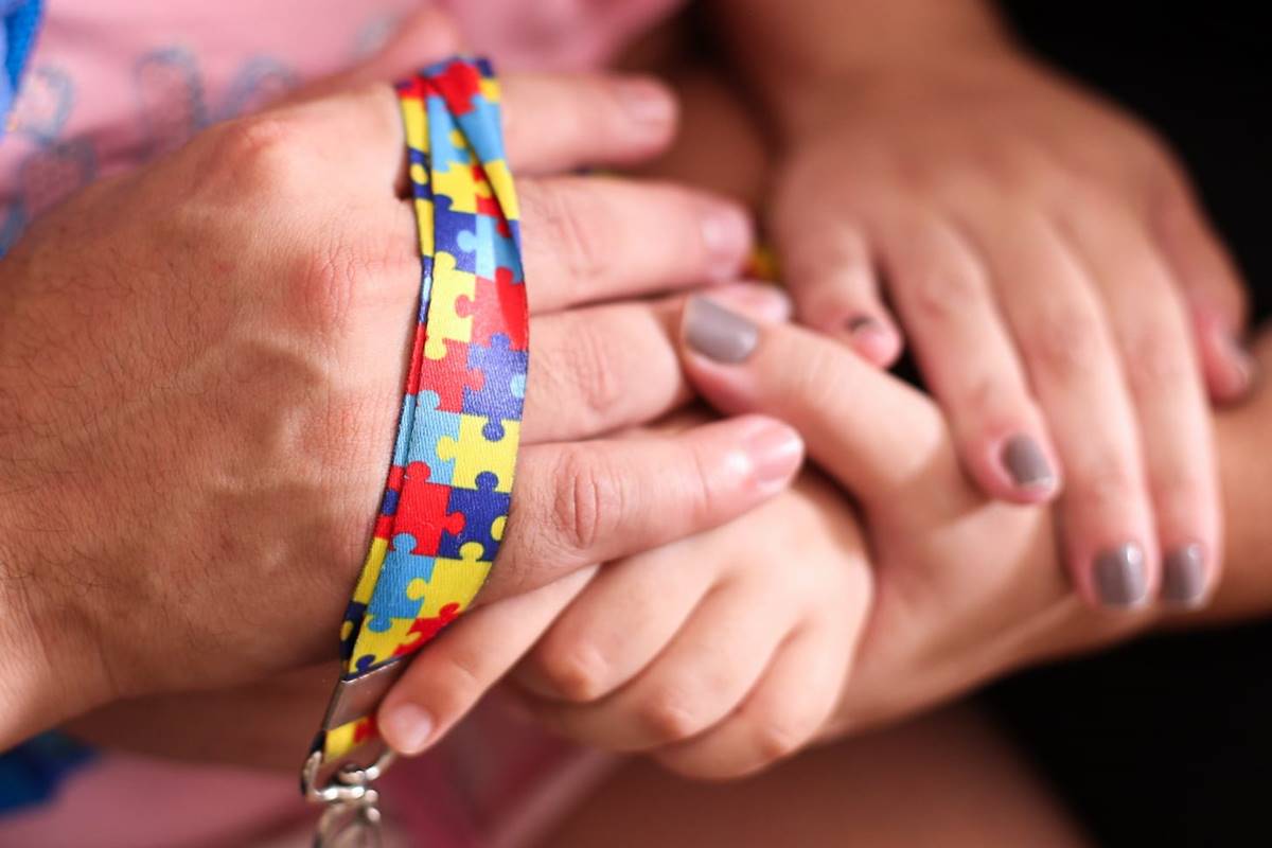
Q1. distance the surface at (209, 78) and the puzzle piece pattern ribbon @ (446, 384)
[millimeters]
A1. I get 126 mm.

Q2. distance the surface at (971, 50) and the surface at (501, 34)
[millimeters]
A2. I get 131 mm.

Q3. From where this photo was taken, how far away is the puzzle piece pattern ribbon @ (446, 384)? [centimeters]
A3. Estimated at 33.5 cm.

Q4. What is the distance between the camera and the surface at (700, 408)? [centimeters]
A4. Around 39.3 cm.

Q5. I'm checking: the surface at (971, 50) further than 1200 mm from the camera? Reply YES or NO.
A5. NO

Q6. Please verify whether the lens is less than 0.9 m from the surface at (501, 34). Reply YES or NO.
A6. YES

